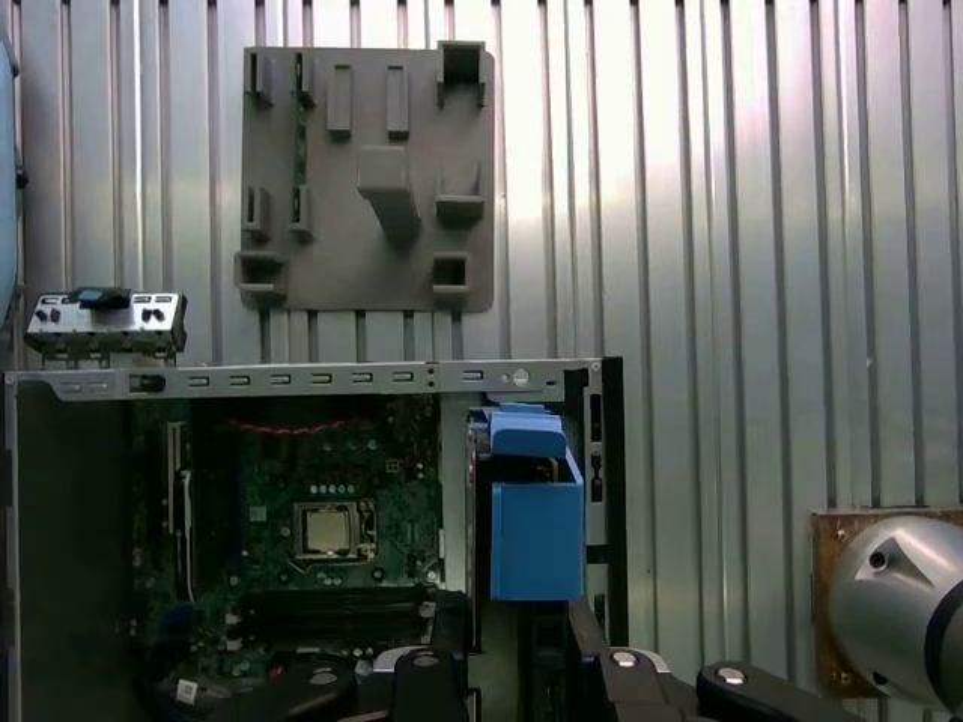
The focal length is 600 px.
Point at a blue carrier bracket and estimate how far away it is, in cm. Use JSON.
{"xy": [536, 512], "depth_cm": 12.5}
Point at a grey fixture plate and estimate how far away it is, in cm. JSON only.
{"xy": [369, 191], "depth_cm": 35.6}
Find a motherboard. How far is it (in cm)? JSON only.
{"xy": [289, 534], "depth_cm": 46.8}
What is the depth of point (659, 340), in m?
0.50
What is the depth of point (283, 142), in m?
0.48
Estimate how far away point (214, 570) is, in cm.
42.7
